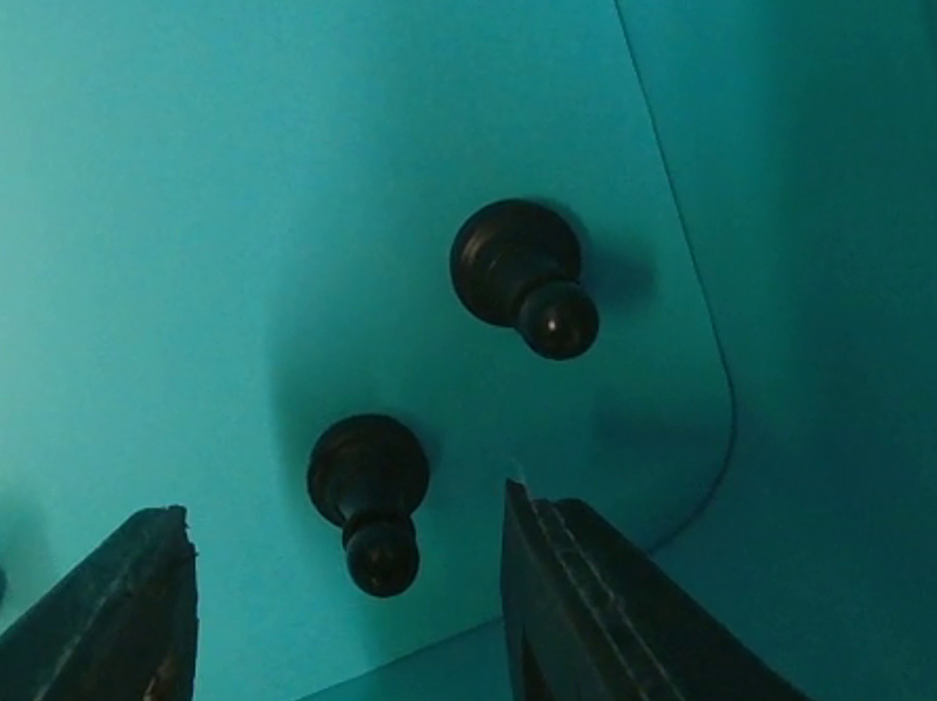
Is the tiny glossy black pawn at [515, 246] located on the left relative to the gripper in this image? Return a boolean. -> False
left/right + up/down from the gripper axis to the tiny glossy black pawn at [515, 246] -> The gripper should go 1.7 centimeters right and 2.4 centimeters up.
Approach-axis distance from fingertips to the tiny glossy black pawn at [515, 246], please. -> About 2.6 centimeters along the axis.
